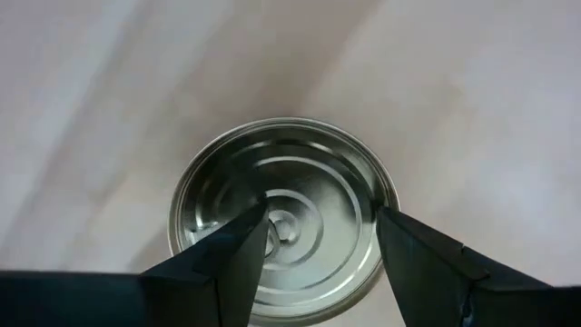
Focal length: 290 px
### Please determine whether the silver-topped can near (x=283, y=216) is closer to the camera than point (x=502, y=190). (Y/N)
Y.

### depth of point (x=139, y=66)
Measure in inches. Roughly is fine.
5 inches.

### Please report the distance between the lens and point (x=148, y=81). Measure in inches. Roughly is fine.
5 inches.

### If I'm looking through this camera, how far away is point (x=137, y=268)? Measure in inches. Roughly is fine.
6 inches.

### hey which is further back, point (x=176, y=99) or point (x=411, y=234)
Point (x=176, y=99).

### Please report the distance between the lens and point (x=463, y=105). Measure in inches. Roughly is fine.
5 inches.

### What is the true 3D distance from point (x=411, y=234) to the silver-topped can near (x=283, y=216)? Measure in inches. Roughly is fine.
2 inches.

